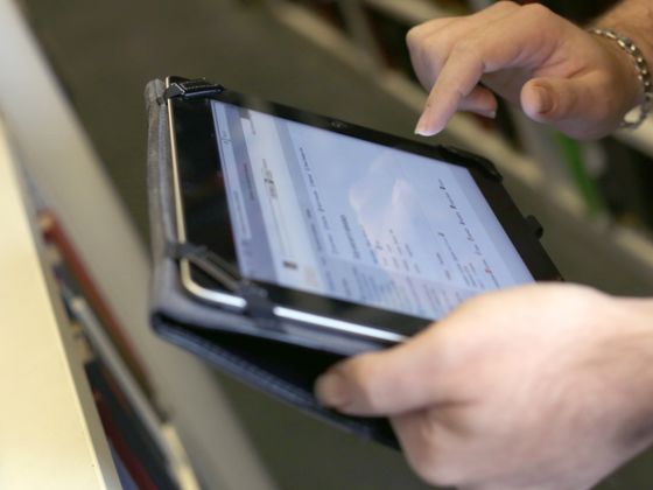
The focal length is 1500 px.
In real life, the black tablet case is about 226 millimetres long.
Measured in 3D, the distance from the beaded bracelet at (639,69) to the black tablet case at (226,324) is 483 millimetres.
Along the camera's viewing axis, the beaded bracelet is 1124 millimetres out.
